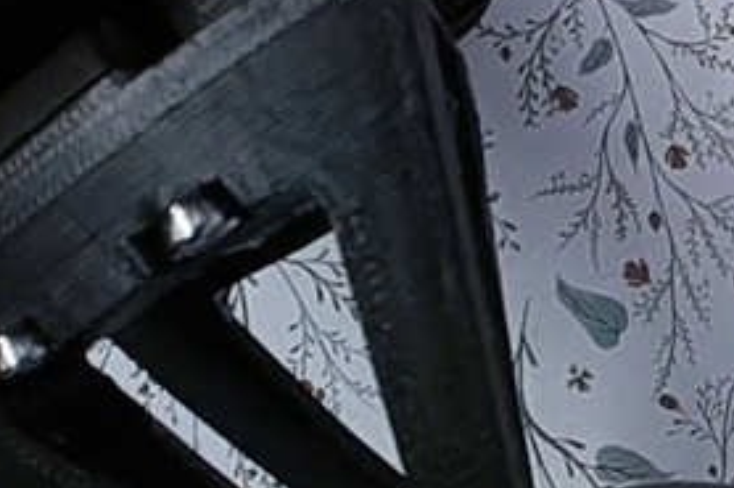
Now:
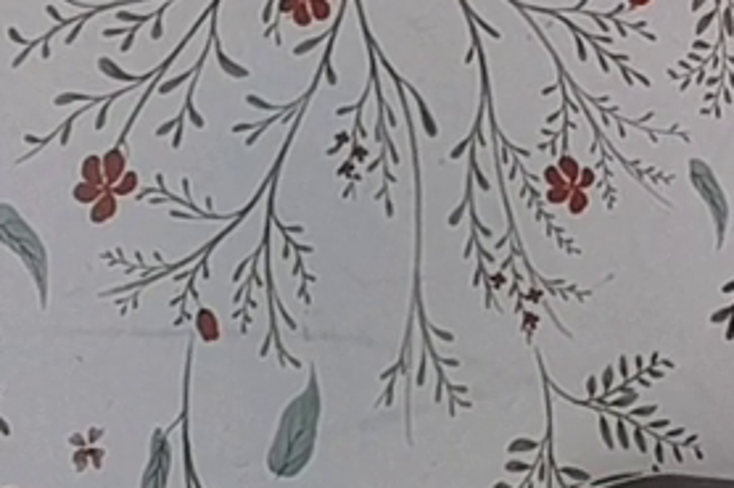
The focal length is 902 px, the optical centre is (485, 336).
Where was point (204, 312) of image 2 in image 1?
out of view
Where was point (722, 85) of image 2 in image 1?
hidden
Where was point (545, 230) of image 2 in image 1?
hidden
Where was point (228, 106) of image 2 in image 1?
hidden
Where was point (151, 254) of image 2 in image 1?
hidden
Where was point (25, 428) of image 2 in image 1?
out of view
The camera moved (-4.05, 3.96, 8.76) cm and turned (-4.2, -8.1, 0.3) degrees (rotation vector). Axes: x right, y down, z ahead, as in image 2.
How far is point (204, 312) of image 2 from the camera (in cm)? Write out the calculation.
Same point in image 1: out of view, so can't triangulate
Depth by eye ≈ 22.1 cm
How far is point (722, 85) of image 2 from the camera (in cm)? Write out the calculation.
Same point in image 1: hidden, so can't triangulate
Depth by eye ≈ 24.1 cm
